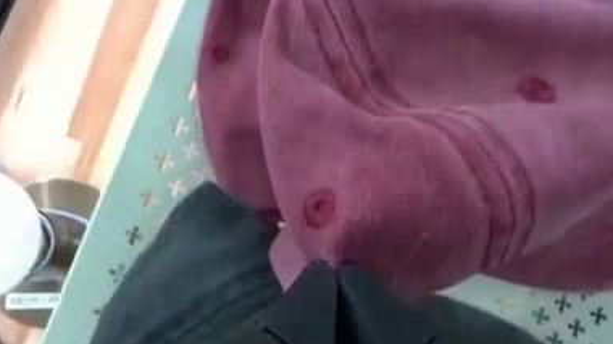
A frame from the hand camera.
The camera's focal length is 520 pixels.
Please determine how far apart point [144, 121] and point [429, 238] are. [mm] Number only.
135
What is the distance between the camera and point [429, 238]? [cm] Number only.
12.4
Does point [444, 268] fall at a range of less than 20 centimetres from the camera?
yes
